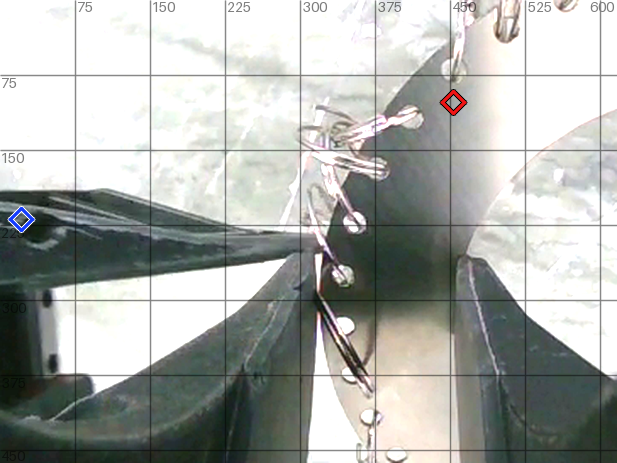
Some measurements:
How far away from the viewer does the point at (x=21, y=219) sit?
About 7.2 in.
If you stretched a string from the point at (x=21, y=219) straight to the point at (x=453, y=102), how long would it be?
About 4.3 in.
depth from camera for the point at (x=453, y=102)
About 5.0 in.
